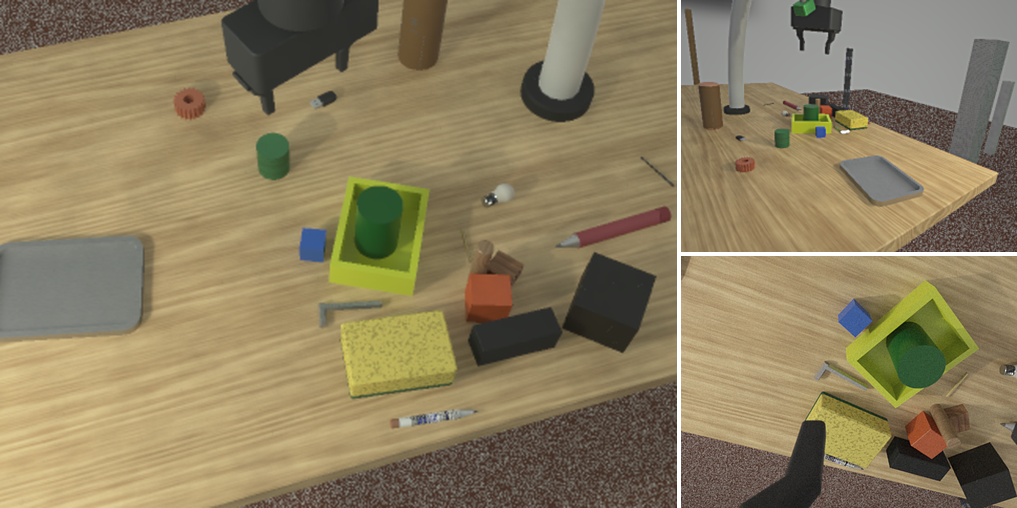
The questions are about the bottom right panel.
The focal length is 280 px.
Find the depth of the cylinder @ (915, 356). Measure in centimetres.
28 cm, roughly.
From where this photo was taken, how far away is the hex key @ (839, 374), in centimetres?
Its depth is about 36 cm.
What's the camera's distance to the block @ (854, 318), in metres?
Looks like 0.30 m.
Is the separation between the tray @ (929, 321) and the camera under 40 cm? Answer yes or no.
Yes
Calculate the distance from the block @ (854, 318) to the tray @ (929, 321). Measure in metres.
About 0.10 m apart.
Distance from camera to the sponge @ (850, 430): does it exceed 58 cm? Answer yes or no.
No
